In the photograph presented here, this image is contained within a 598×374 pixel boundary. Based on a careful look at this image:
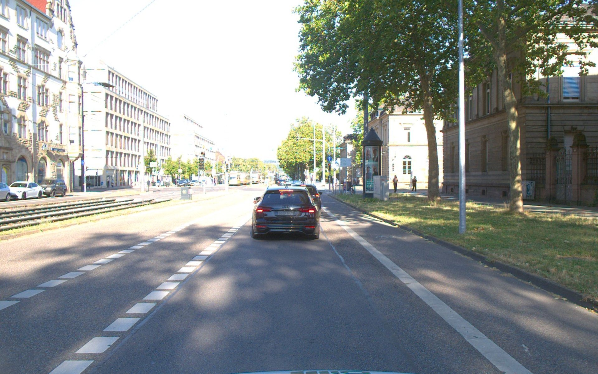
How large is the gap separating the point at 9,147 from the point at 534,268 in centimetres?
5028

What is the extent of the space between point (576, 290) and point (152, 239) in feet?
32.9

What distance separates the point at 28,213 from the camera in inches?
940

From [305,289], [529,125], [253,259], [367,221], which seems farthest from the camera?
[529,125]

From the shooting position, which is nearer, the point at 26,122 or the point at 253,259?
the point at 253,259

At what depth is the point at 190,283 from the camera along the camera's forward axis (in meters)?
7.65

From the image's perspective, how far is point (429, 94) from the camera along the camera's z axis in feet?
104

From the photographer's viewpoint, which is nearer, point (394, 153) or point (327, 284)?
point (327, 284)

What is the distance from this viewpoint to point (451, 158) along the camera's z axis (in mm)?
43138

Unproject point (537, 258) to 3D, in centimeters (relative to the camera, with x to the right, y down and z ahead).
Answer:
(418, 127, 898)

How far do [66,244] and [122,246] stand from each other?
135 cm

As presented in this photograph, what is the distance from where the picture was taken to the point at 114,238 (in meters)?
13.2

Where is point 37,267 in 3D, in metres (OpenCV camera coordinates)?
(-4.70, 1.41, 8.87)

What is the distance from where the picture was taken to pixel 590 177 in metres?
23.7

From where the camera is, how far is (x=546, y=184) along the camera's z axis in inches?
1074

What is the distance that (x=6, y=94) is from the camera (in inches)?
1870

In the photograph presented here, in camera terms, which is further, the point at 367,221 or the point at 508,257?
the point at 367,221

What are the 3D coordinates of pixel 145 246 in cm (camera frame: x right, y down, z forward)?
(-376, 141, 1190)

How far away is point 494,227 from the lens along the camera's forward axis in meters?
14.4

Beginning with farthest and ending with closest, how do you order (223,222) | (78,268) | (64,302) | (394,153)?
(394,153) > (223,222) > (78,268) > (64,302)

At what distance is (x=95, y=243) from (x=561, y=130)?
88.1 ft

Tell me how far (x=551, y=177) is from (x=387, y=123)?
47.0 m

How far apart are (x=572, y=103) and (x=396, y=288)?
26.7 metres
